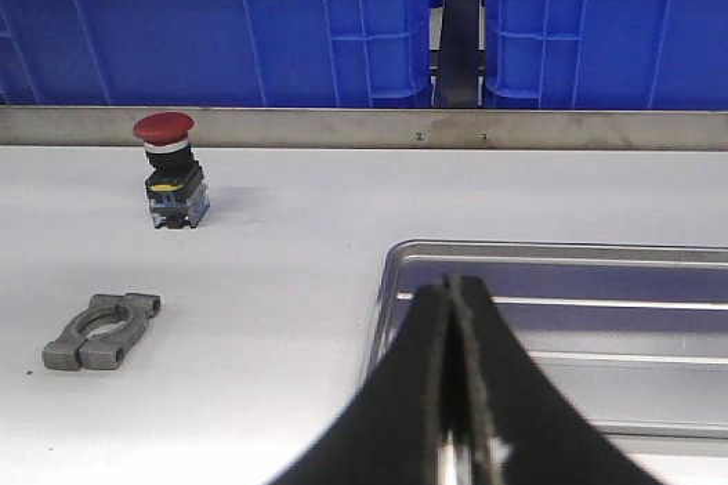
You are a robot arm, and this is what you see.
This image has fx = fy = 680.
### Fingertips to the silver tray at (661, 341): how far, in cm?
~29.1 centimeters

